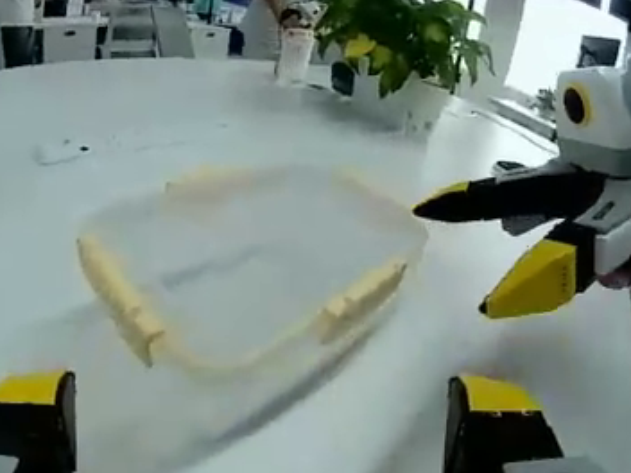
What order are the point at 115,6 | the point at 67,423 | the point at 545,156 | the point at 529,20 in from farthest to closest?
the point at 529,20, the point at 115,6, the point at 545,156, the point at 67,423

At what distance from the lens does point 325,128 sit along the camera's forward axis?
2.033ft

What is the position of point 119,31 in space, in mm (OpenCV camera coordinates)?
(-1447, -1540, 2276)

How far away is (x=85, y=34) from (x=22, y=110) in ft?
8.185

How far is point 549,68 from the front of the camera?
4.180 metres

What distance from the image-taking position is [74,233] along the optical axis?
242 millimetres

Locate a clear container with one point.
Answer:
(244,267)

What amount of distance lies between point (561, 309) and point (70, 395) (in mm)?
400

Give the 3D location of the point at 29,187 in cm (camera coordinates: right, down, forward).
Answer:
(-25.5, -4.0, 26.9)

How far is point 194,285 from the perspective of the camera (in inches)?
9.39

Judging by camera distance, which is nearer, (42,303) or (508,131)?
(42,303)

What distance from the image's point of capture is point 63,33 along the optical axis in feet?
6.664

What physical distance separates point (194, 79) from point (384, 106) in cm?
41.4

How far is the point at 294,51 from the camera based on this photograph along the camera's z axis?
0.886 m

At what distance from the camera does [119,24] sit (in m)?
2.248

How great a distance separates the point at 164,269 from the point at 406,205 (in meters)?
0.286

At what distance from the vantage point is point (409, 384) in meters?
0.213

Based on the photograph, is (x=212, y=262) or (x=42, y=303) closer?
(x=42, y=303)
